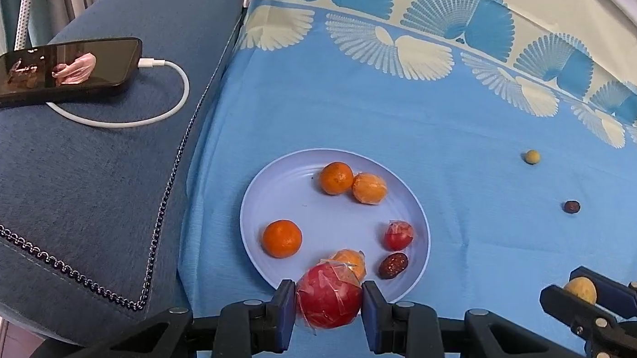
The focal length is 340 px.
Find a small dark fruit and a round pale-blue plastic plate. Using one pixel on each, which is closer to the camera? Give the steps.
Small dark fruit: at (571, 207), depth ~ 45.2 cm
Round pale-blue plastic plate: at (294, 193), depth ~ 37.3 cm
Comparison: 37.3 < 45.2
Closer to the camera: round pale-blue plastic plate
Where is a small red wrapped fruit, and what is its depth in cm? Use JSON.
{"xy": [399, 235], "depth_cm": 34.7}
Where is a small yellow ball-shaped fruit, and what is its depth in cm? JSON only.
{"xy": [531, 157], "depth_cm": 49.6}
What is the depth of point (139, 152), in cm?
24.0
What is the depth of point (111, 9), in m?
0.273
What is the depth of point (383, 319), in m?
0.106
